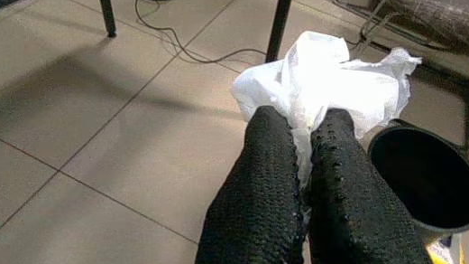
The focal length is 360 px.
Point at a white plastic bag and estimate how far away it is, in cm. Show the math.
Pixel: (315, 80)
Opposite edges: (296, 41), (364, 132)
Span in pixels = √((364 - 296)² + (132 - 41)²) = 114 px
Real span ≈ 3.1 cm
Depth = focal length · real span / span in pixels = 360 · 3.1 / 114 = 9.8 cm
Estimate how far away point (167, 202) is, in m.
0.833
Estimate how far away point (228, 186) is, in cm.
6.6
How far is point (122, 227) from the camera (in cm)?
78.4
